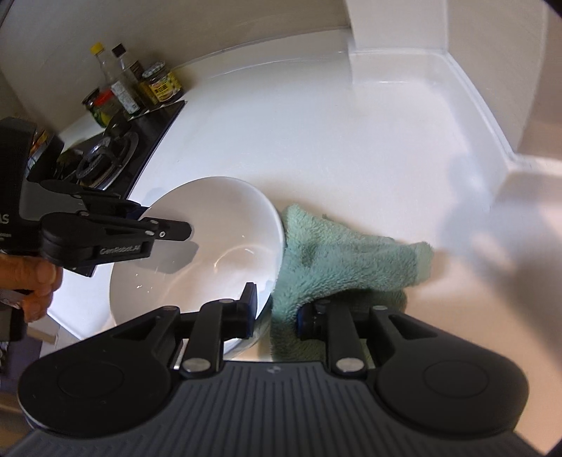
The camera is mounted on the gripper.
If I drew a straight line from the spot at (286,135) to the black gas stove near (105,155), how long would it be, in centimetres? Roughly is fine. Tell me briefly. About 35 cm apart.
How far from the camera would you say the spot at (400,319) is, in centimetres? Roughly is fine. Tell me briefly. 8 cm from the camera.
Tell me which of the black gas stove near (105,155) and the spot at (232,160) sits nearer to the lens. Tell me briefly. the spot at (232,160)
